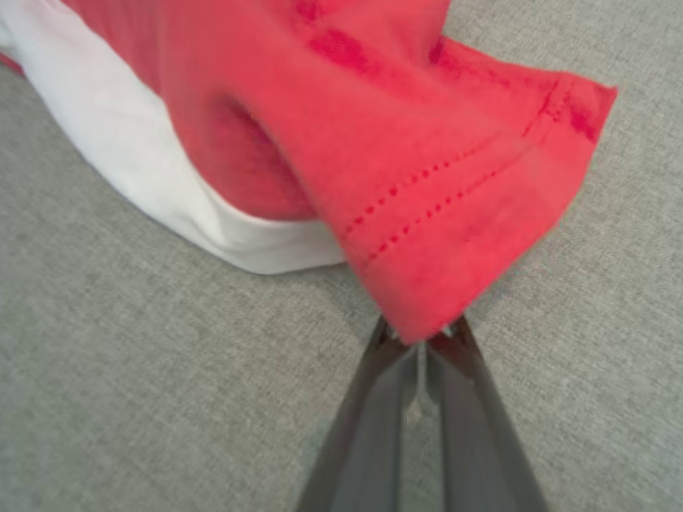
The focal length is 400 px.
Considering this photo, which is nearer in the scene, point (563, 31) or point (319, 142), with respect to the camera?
point (319, 142)

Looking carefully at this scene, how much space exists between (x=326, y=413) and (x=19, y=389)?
3.39 inches

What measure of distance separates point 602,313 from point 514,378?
3.3 cm

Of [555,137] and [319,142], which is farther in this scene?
[555,137]

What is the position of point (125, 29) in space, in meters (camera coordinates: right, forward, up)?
(-0.061, 0.123, 0.065)

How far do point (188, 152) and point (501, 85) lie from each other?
89mm

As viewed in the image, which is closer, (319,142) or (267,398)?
(319,142)

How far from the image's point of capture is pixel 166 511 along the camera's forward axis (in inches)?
4.26

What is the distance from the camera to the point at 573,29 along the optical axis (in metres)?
0.14

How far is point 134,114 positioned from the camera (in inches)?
4.70

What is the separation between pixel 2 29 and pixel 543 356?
19.7 centimetres

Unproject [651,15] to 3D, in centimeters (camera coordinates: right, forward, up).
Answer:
(12.9, 14.6, 10.2)

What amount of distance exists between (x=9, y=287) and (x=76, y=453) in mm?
53

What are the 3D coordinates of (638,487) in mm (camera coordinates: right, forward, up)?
(77, 92, -61)

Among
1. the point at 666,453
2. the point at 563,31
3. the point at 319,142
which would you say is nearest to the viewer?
the point at 319,142

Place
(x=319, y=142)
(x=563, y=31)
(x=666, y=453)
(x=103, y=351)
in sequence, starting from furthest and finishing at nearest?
(x=563, y=31)
(x=103, y=351)
(x=666, y=453)
(x=319, y=142)

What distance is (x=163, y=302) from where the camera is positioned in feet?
0.40

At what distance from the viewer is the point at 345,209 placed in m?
0.07

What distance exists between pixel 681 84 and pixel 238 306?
17.6 centimetres

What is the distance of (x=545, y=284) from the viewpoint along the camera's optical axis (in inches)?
4.35

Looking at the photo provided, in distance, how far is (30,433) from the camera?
11.9cm

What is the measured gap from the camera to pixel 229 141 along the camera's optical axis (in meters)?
0.09

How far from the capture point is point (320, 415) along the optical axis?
0.354ft
